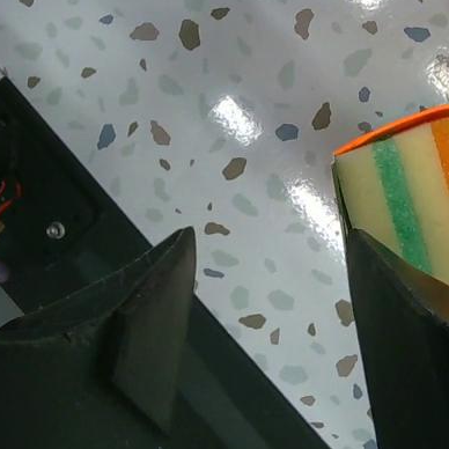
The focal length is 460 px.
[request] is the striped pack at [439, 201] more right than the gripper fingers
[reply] yes
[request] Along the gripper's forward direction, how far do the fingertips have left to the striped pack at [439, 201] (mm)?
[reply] Roughly 17 millimeters.
